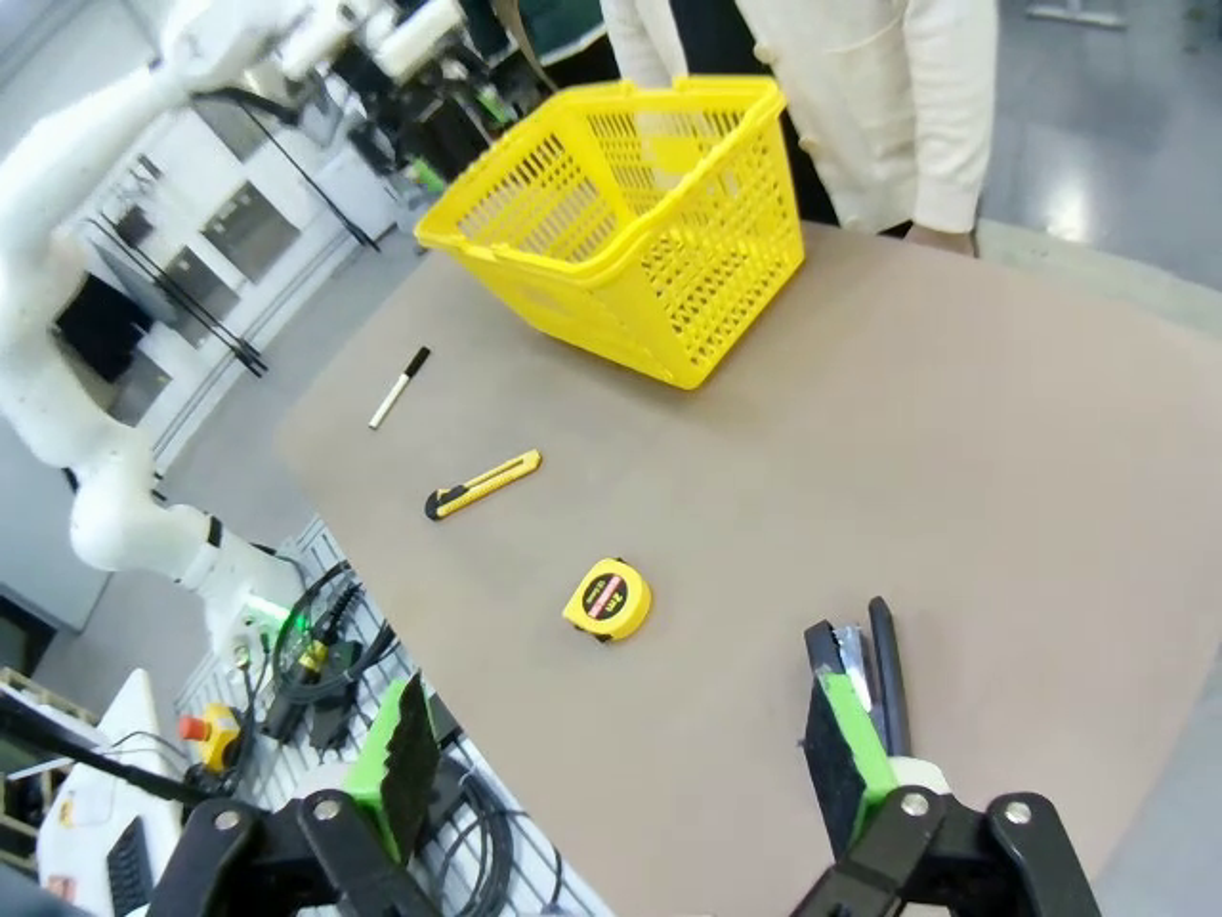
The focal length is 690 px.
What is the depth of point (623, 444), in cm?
63.5
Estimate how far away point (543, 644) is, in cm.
55.4
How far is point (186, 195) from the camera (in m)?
3.382
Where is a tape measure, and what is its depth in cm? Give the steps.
Pixel: (608, 606)
Endpoints: (592, 632), (632, 570)
Size in the image = √((632 − 592)² + (632 − 570)²) = 74 px
Actual size ≈ 5.6 cm
Distance = focal length × actual size ÷ size in the image = 690 × 5.6 ÷ 74 = 52.2 cm
